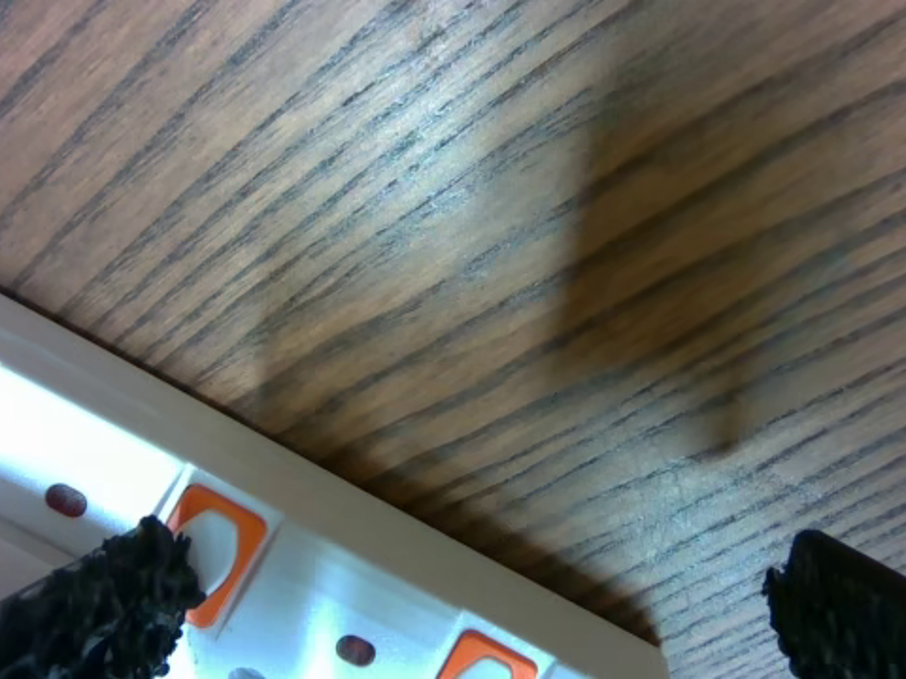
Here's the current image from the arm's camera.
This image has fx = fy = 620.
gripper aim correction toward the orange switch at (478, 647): 0 cm to the left / 2 cm down
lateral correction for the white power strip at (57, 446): left
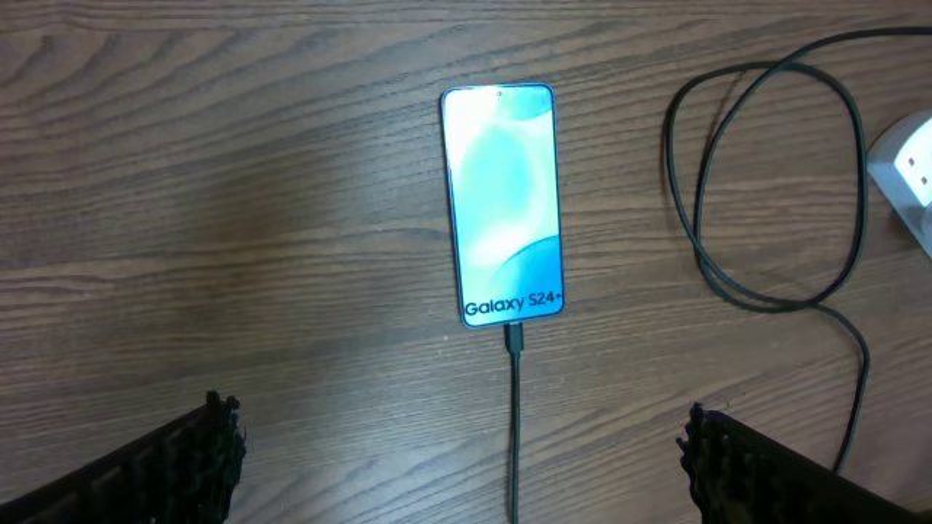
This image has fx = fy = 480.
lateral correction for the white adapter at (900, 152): right
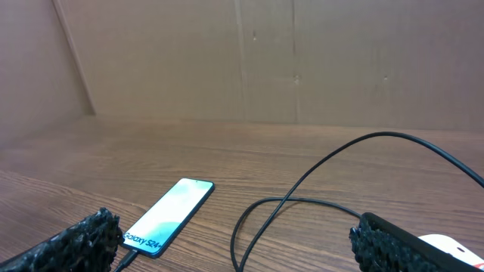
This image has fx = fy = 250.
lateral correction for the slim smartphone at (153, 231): left
